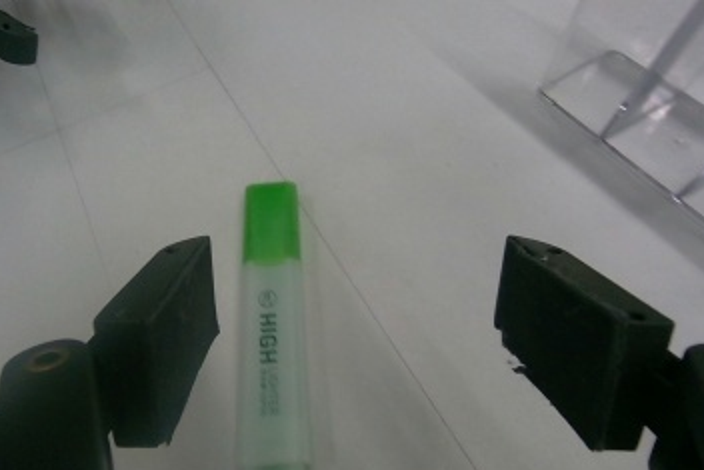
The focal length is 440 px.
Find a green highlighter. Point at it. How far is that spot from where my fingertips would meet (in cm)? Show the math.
Where the fingertips would meet: pixel (351, 273), depth ≈ 11.2 cm
Green highlighter: pixel (273, 321), depth ≈ 16.1 cm
Forward = object depth − fingertip depth = 16.1 − 11.2 = 4.9 cm
Right of the fingertips ≈ -2.5 cm
Down from the fingertips ≈ 2.1 cm
Total distance = √(forward² + right² + down²) = √(4.9² + (-2.5)² + 2.1²) = 5.9 cm
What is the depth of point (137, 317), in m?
0.07
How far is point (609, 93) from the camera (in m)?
0.21
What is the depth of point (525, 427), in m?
0.15
